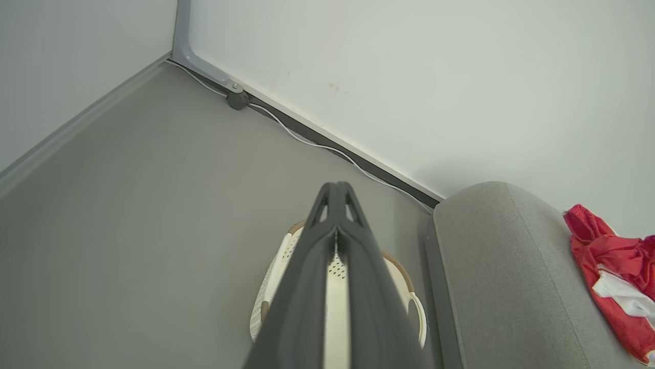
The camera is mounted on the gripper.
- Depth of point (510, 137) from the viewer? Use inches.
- 27.1 inches
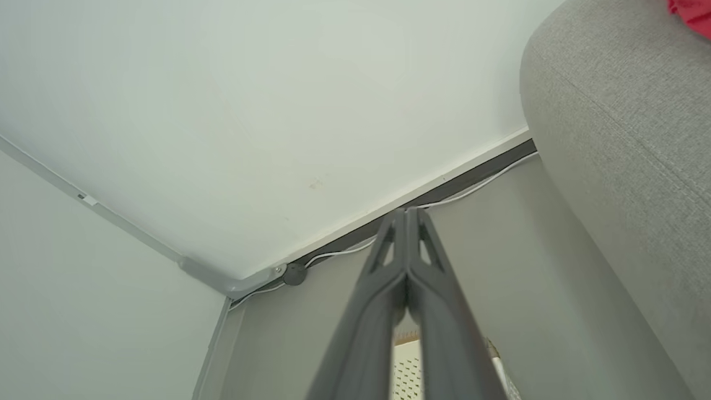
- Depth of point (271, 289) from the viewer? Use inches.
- 41.4 inches
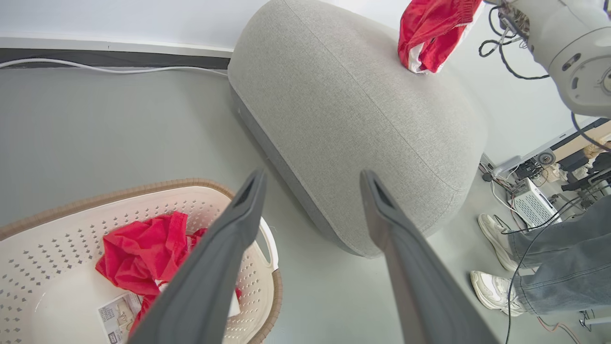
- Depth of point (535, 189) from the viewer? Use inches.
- 52.8 inches
